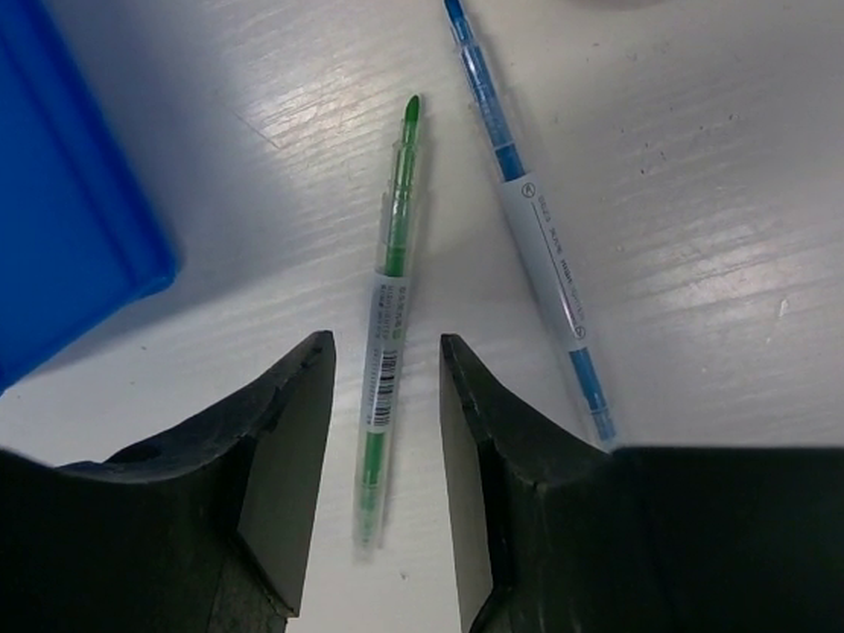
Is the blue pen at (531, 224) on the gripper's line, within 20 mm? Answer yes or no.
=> No.
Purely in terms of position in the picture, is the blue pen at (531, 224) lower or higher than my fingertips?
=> Higher.
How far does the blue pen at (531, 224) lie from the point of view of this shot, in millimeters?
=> 153
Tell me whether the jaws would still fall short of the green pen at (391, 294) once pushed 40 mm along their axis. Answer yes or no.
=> No.
